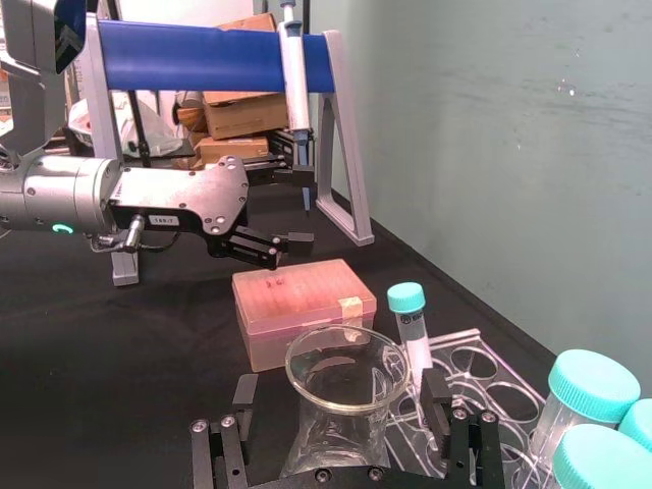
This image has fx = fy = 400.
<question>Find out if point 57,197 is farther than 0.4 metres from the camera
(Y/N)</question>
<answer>N</answer>
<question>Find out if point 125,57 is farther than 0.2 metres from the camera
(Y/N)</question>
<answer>Y</answer>
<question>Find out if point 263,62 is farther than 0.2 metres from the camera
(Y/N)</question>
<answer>Y</answer>
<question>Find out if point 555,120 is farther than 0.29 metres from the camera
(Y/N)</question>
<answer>Y</answer>
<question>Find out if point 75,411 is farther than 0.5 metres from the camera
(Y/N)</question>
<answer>N</answer>
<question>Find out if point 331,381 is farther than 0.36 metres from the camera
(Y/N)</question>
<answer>N</answer>
